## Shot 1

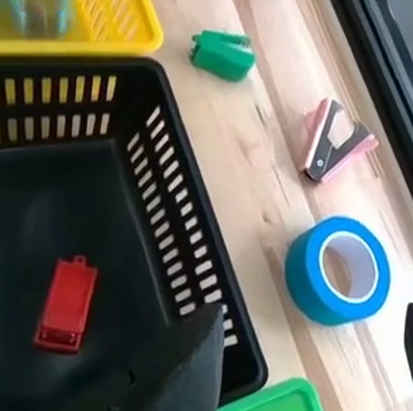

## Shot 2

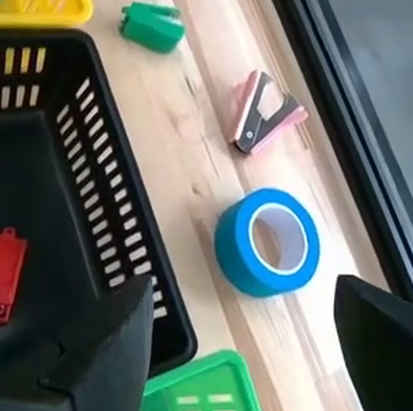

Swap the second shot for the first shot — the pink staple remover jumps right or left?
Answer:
right
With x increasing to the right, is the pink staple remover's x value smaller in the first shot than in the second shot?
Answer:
no
